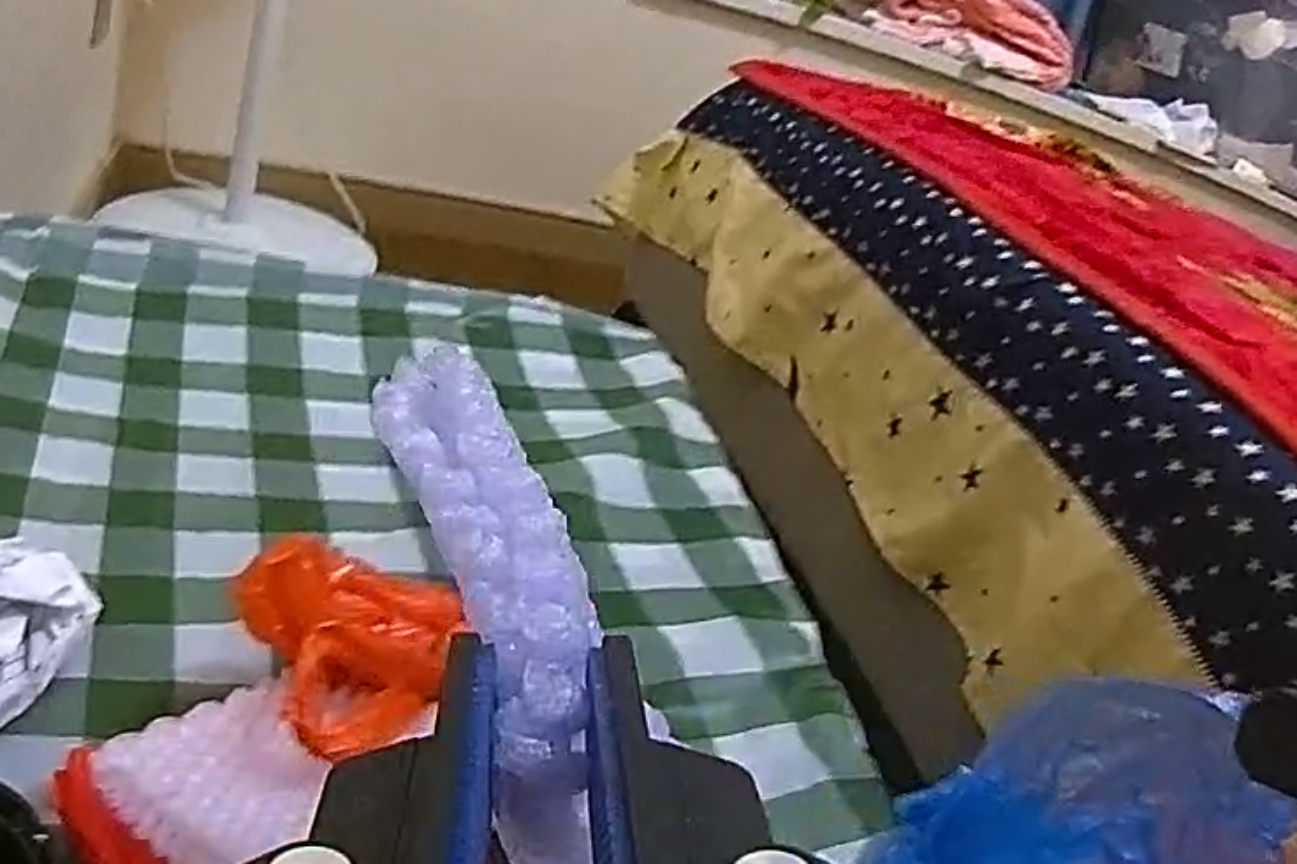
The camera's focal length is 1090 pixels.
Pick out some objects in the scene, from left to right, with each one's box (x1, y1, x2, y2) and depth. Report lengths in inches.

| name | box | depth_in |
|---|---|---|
| orange plastic bag | [232, 537, 465, 762] | 10.7 |
| white cloth | [1079, 92, 1220, 157] | 79.0 |

